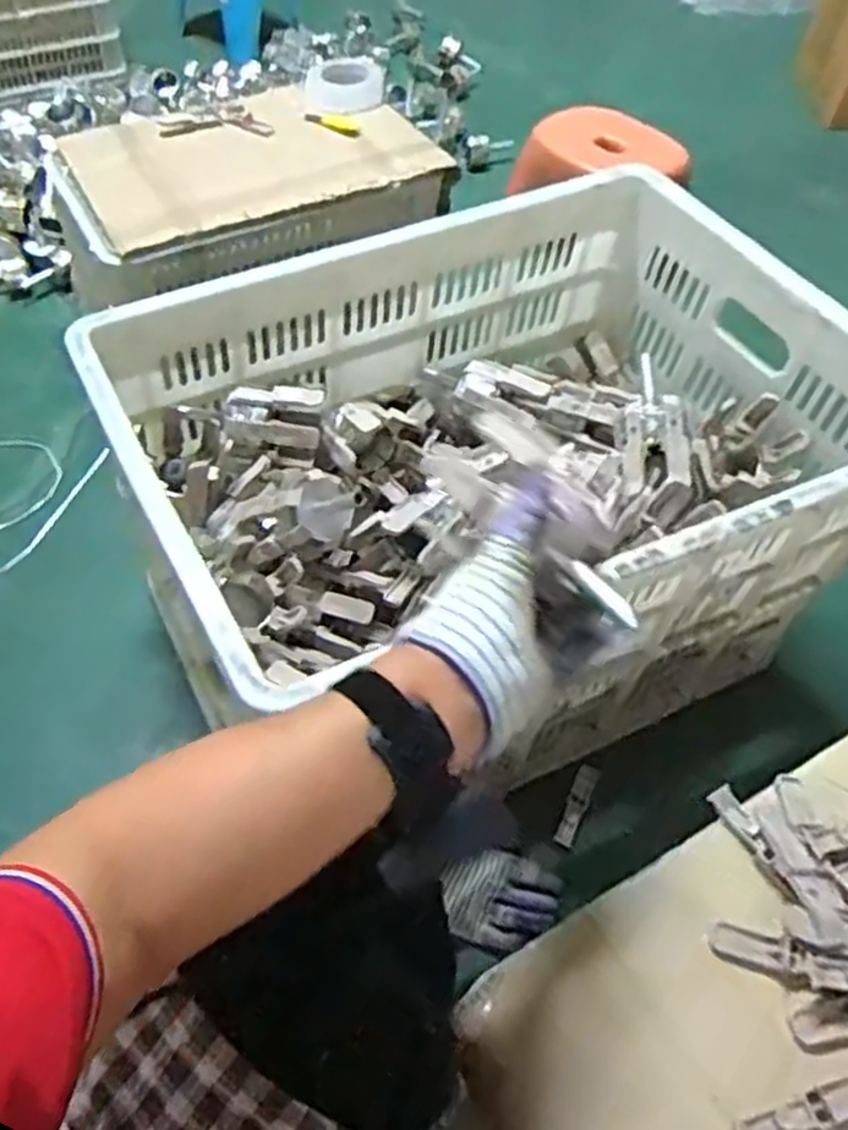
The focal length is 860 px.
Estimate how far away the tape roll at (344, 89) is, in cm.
132.5
